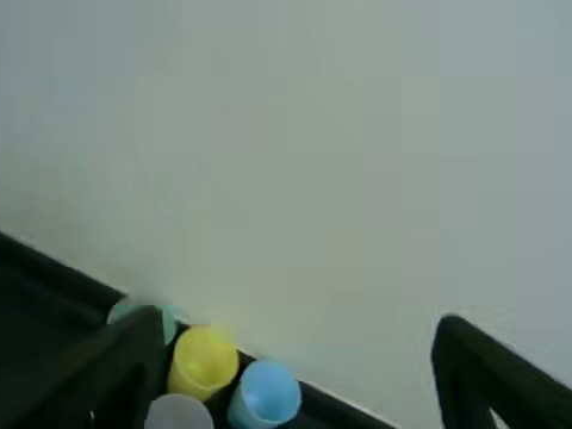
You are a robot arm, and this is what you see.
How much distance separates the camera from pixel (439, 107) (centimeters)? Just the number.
34.1
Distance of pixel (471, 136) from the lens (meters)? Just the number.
0.346
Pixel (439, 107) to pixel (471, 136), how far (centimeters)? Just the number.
3.9
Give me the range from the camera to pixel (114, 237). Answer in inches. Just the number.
18.2
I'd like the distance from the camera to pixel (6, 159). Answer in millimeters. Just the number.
451
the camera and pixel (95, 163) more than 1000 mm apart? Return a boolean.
false
